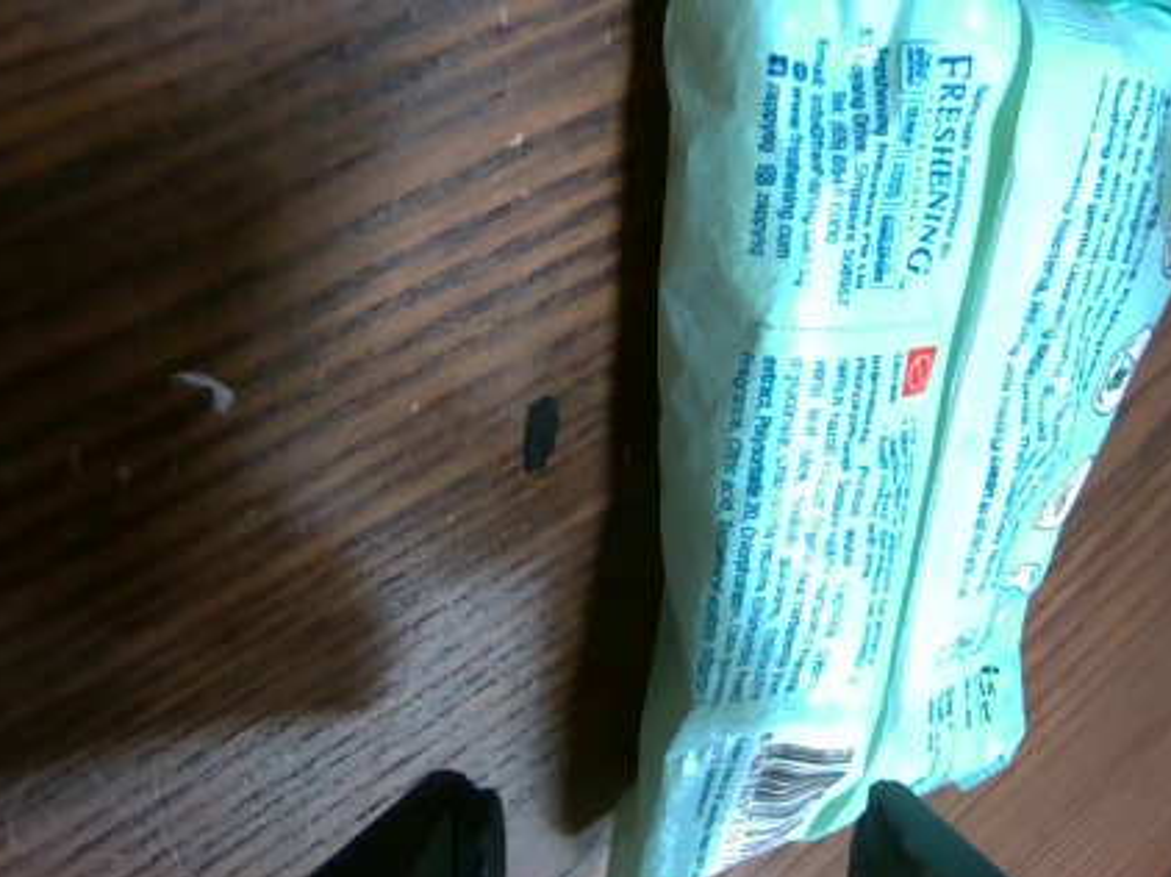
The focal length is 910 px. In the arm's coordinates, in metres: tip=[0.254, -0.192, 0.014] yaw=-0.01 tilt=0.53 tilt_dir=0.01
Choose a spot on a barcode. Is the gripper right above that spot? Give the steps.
Barcode: pixel (797, 772)
Spot straight below the gripper: (552, 681)
Error right in the image ≈ 0.023 m
Error up in the image ≈ -0.007 m
Image right, in the arm's axes = (cos(yaw), sin(yaw)) = (cos(-0.01), sin(-0.01)) = (1.000, -0.010)
Image up, in the arm's axes = (-sin(yaw), cos(yaw)) = (0.010, 1.000)
Move = error right × image right + error up × image up = 0.023 × (1.000, -0.010) + (-0.007) × (0.010, 1.000) = (0.023, -0.007) m
New position = tip + move = (0.254, -0.192) + (0.023, -0.007) = (0.277, -0.199) m
Distance to move = √(0.023² + (-0.007)²) = 0.024 m
Lined up (within 0.02 m)? 0.024 ≥ 0.02, so no
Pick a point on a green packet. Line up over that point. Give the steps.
Green packet: pixel (947, 151)
Spot straight below the gripper: (552, 681)
Error right in the image ≈ 0.032 m
Error up in the image ≈ 0.065 m
Image right, in the arm's axes = (cos(yaw), sin(yaw)) = (cos(-0.01), sin(-0.01)) = (1.000, -0.010)
Image up, in the arm's axes = (-sin(yaw), cos(yaw)) = (0.010, 1.000)
Move = error right × image right + error up × image up = 0.032 × (1.000, -0.010) + 0.065 × (0.010, 1.000) = (0.033, 0.065) m
New position = tip + move = (0.254, -0.192) + (0.033, 0.065) = (0.287, -0.127) m
Distance to move = √(0.033² + 0.065²) = 0.073 m
Lined up before moving (within 0.02 m)? 0.073 ≥ 0.02, so no
